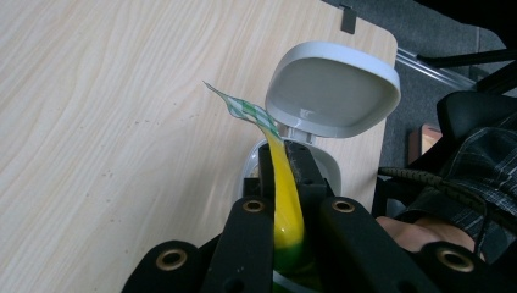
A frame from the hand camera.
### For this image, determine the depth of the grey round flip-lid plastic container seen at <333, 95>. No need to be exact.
Approximately 17 cm.

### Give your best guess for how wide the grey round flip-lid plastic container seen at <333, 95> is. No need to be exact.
7 cm wide.

